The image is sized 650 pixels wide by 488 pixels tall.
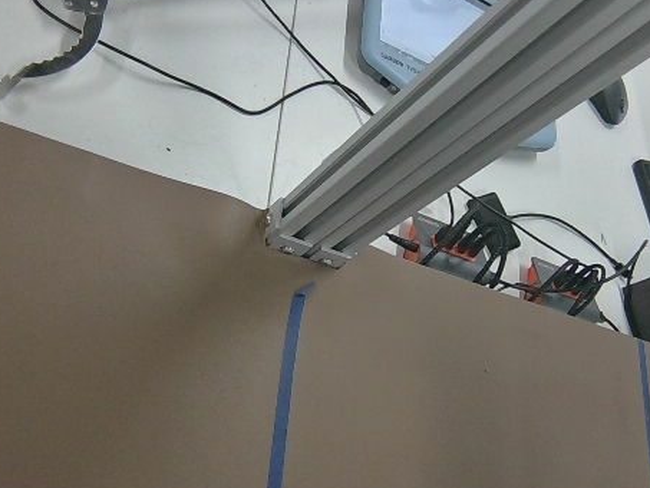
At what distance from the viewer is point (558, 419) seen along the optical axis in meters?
0.581

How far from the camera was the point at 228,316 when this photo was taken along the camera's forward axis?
1.512 ft

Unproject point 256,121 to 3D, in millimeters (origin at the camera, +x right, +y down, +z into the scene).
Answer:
(-68, -121, 670)

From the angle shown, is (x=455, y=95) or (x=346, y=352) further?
(x=346, y=352)

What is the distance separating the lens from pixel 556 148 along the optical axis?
917mm

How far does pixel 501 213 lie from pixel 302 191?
1.307 ft

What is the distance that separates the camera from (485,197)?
78.5 cm

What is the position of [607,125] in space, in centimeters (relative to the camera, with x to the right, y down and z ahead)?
(43.6, -18.3, 101.0)

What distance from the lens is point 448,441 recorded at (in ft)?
1.685

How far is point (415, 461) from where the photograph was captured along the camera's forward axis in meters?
0.492

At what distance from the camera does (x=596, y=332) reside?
0.649 meters

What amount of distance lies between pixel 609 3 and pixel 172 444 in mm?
337

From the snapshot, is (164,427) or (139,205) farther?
(139,205)

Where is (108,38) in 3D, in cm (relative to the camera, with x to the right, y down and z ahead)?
(-19.5, -18.6, 62.2)

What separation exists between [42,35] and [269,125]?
0.696 feet

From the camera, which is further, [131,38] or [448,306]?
[131,38]

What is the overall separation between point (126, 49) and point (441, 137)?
1.246 feet

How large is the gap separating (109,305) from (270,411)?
12.5cm

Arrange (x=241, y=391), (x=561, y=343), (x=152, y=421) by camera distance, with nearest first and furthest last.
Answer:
(x=152, y=421)
(x=241, y=391)
(x=561, y=343)

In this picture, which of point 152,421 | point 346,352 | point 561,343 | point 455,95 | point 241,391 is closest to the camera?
point 455,95

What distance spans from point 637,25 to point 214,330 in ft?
1.016

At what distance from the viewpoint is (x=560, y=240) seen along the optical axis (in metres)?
0.842

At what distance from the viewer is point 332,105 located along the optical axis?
72.9 cm
